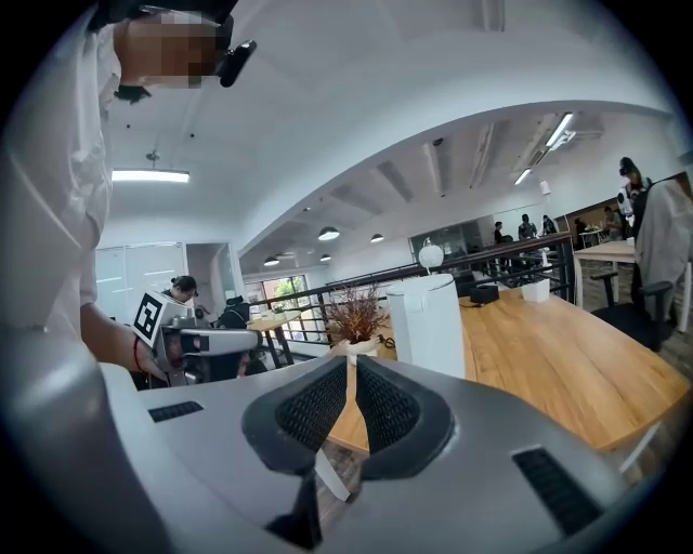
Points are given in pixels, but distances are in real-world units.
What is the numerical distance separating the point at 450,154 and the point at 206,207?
5.814 meters

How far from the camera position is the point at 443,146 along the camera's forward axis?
293.0 cm

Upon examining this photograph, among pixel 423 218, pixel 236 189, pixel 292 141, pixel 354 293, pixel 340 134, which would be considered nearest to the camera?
pixel 354 293

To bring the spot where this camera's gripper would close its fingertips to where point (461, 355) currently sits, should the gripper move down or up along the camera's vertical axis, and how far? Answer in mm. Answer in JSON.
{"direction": "down", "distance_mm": 92}

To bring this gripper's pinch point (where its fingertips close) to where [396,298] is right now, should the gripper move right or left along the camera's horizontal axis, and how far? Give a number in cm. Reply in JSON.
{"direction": "right", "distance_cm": 9.0}

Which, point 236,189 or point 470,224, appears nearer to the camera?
point 236,189

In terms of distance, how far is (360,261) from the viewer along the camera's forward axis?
6.829 metres

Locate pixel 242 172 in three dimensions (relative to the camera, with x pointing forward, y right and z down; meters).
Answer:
(2.655, -2.155, -2.137)

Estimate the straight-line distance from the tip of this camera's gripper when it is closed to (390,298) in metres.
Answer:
0.201

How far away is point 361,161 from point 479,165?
4.558 m

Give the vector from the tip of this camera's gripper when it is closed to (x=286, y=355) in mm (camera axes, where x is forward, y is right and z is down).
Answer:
(1646, -714, 874)

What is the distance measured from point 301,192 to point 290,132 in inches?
45.08

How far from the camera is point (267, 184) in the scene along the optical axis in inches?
93.21

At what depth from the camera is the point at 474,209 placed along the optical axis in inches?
172.06

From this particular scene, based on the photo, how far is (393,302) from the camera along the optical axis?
10.99 inches

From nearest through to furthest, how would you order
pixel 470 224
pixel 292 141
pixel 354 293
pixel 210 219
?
pixel 354 293 < pixel 292 141 < pixel 210 219 < pixel 470 224

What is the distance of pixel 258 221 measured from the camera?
2.605m

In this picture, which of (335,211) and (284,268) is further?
(284,268)

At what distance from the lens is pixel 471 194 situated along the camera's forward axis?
434.3 cm

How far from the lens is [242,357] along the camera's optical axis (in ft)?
0.612

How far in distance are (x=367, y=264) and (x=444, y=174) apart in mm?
4272

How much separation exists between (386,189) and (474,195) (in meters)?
3.054

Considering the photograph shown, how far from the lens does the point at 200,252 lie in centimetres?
281.8

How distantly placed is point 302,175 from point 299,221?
3.264m

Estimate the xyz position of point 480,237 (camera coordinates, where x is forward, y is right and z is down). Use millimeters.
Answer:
(4411, 4346, -1297)

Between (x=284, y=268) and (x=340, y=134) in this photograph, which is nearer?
(x=340, y=134)

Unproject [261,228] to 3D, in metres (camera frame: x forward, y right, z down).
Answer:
(2.555, -1.477, -0.828)
